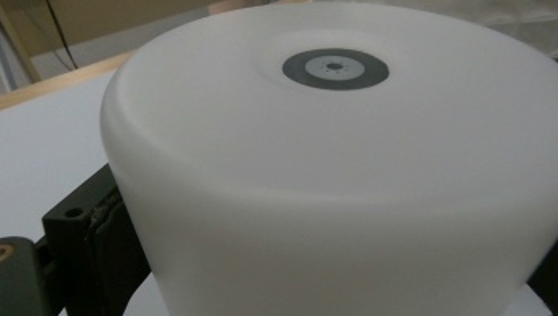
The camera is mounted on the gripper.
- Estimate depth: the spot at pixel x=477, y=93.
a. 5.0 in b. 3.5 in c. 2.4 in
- c.
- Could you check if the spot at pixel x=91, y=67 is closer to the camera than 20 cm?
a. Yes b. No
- b.
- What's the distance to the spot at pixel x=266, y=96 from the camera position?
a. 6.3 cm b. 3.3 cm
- a.
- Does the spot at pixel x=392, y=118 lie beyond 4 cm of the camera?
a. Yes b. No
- a.
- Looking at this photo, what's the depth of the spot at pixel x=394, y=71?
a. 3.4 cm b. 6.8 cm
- b.
